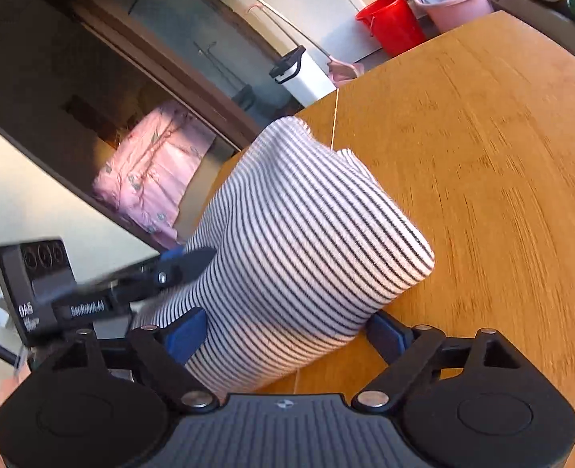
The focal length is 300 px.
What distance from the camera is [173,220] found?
157.6 cm

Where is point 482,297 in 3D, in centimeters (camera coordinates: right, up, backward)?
(9.5, -3.0, -11.9)

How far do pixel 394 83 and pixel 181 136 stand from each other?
1.680 meters

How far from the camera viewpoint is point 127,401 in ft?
0.165

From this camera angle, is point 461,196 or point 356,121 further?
point 356,121

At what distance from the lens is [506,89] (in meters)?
0.166

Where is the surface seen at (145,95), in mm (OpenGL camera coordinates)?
(-1526, 1506, -2693)

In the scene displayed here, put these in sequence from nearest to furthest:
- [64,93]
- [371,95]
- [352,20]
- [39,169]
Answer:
[371,95] → [39,169] → [352,20] → [64,93]

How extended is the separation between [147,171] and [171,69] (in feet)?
1.926

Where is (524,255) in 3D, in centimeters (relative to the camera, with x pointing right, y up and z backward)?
(11.7, -1.0, -11.2)

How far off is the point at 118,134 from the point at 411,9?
3.412 m

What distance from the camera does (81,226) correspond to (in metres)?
0.661

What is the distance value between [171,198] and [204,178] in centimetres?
31.6

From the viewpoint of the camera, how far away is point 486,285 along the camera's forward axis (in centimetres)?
12.1

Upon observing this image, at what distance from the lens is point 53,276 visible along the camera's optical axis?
0.199 metres

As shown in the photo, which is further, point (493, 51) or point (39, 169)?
point (39, 169)

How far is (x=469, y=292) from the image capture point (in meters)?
0.126

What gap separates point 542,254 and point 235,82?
6.665 feet

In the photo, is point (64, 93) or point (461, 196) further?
point (64, 93)

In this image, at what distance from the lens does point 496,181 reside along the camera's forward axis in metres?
0.143

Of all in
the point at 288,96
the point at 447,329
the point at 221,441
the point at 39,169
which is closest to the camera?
the point at 221,441

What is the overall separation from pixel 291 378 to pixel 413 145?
0.191 meters

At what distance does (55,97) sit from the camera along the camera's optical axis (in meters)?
2.358
